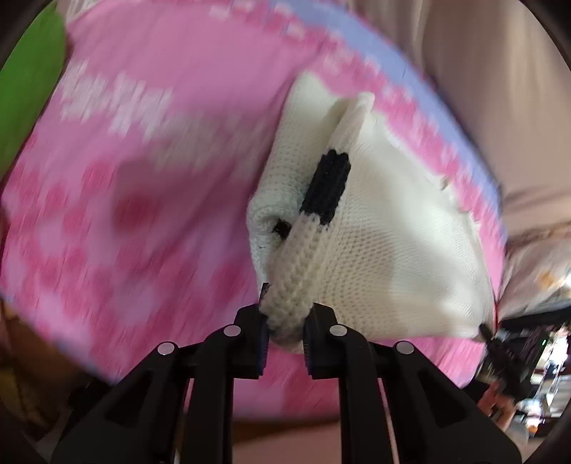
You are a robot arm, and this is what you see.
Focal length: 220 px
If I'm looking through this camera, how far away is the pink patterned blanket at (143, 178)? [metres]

0.143

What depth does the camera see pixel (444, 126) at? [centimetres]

39.2

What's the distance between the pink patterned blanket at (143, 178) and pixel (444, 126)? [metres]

0.609

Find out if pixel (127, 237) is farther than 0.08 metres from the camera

Yep

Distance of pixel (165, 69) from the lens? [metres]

0.151

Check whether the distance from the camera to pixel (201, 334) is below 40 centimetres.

Yep

